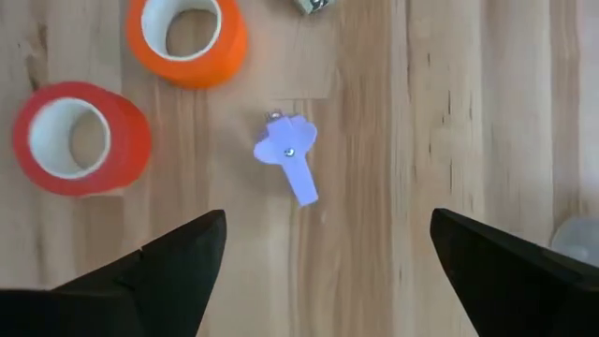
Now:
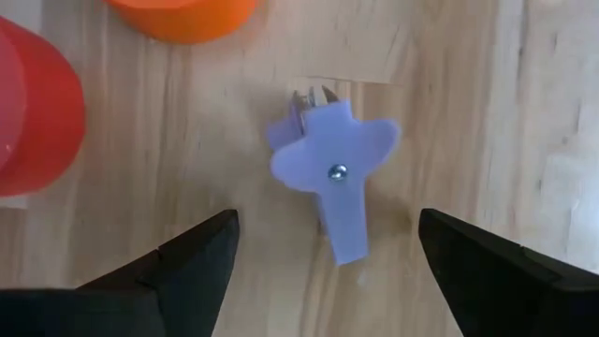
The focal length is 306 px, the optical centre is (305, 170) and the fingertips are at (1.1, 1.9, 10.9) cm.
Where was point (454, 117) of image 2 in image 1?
[370, 114]
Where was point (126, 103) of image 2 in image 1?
[173, 128]
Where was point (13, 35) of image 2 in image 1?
[114, 98]
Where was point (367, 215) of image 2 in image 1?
[313, 175]
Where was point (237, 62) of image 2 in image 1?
[235, 95]
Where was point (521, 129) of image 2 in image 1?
[414, 116]
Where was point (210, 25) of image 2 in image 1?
[215, 77]
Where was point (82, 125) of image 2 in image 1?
[150, 144]
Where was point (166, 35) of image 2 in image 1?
[192, 87]
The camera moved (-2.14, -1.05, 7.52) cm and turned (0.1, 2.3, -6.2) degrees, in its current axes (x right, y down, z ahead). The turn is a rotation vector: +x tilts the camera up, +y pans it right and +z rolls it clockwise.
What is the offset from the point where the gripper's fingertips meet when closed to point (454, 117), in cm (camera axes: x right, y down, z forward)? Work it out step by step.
In image 1: (370, 114)
Lens distortion: small
With the camera's turn undone = (370, 114) rotated by (-0.1, -2.3, 6.2) degrees = (363, 122)
Shift in x = 363 − 454 = -91 px
Pixels from centre = 363 − 305 = 58 px
Depth = (focal length × move right − pixels from centre × move ahead) / shift = (306 × (-2.14) − 58 × 7.52) / (-91) = (-654.84 − 436.16) / (-91) = -1091 / (-91) = 12.0 cm
Right of the camera = (x − centre x) × depth / focal length = (454 − 305) × 12.0 / 306 = 5.8 cm
Down from the camera = (y − centre y) × depth / focal length = (117 − 170) × 12.0 / 306 = -2.1 cm
Offset = (right, down, depth) − fingertips = (5.8, -2.1, 12.0) − (1.1, 1.9, 10.9) = (4.7, -4.0, 1.1) cm
Would the fingertips close on that exact spot? no
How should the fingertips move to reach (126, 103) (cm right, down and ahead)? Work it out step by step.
In image 1: (173, 128)
Lens distortion: small
With the camera's turn undone = (173, 128) rotated by (-0.1, -2.3, 6.2) degrees = (164, 113)
Shift in x = 164 − 126 = 38 px
Pixels from centre = 164 − 305 = -141 px
Depth = (focal length × move right − pixels from centre × move ahead) / shift = (306 × (-2.14) − (-141) × 7.52) / 38 = (-654.84 − (-1060.32)) / 38 = 405.48 / 38 = 10.7 cm
Right of the camera = (x − centre x) × depth / focal length = (126 − 305) × 10.7 / 306 = -6.3 cm
Down from the camera = (y − centre y) × depth / focal length = (103 − 170) × 10.7 / 306 = -2.3 cm
Offset = (right, down, depth) − fingertips = (-6.3, -2.3, 10.7) − (1.1, 1.9, 10.9) = (-7.4, -4.2, -0.2) cm
Would the fingertips close on that exact spot? no
